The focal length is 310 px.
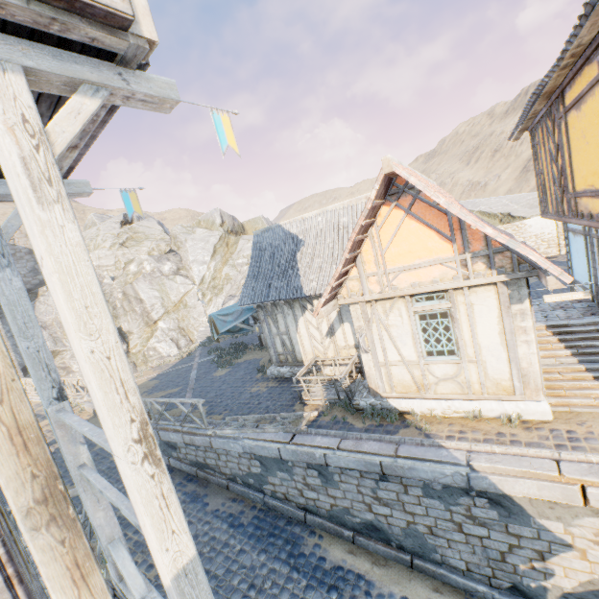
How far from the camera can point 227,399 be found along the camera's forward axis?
12464 millimetres

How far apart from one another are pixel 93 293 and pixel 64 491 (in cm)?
133

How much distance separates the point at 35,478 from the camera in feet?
6.30

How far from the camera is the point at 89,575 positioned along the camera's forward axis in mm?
2082

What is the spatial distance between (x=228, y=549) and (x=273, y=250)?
1035cm

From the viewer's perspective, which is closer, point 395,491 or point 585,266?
point 395,491

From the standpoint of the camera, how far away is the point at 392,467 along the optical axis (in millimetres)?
6902

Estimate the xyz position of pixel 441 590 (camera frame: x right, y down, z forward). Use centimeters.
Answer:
(317, 650, 691)

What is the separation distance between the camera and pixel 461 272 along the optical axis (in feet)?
22.5

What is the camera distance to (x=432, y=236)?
6979 millimetres

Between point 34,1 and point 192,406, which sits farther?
point 192,406

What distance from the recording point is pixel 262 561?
26.0 ft

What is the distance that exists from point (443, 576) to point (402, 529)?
1190mm

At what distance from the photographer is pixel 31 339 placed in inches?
159

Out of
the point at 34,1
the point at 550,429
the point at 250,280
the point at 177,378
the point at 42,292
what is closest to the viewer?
the point at 34,1

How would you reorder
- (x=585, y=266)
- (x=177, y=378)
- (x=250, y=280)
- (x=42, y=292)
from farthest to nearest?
(x=42, y=292) → (x=177, y=378) → (x=250, y=280) → (x=585, y=266)

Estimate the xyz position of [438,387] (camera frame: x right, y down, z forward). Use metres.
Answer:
(3.63, 2.28, 8.03)

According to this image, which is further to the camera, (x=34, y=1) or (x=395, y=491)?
(x=395, y=491)

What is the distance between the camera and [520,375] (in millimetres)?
7013

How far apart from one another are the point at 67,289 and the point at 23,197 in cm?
64

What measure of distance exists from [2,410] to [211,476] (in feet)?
33.4

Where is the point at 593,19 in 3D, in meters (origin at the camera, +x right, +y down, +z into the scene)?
(3.80, -3.61, 3.93)

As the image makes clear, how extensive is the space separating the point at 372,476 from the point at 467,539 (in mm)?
2187
